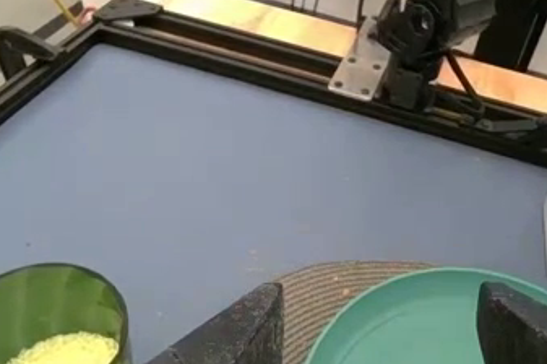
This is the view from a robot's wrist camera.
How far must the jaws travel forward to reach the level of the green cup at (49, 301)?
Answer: roughly 6.4in
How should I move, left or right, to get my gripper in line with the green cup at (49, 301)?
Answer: left
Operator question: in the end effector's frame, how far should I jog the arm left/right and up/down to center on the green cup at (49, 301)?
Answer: left: 6.9in / down: 3.5in
